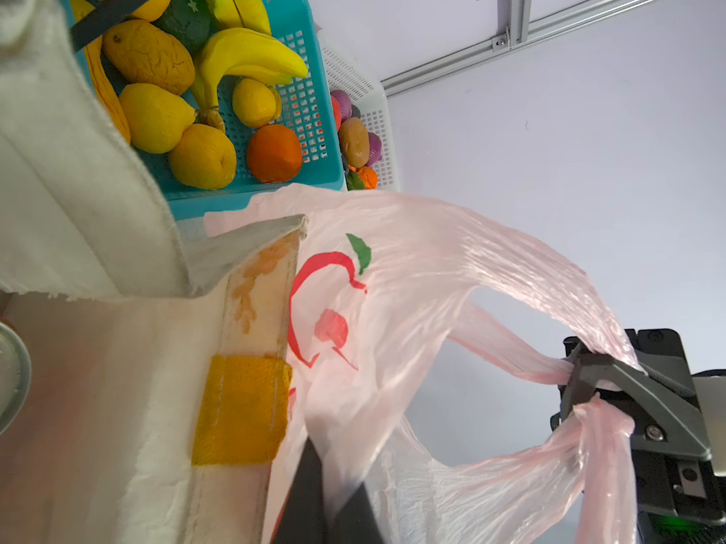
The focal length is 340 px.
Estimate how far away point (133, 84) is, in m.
0.293
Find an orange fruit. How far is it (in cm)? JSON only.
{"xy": [273, 155], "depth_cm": 44.1}
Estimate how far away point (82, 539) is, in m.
0.138
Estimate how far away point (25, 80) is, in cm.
6.4
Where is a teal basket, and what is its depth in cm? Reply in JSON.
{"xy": [307, 107], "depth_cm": 49.2}
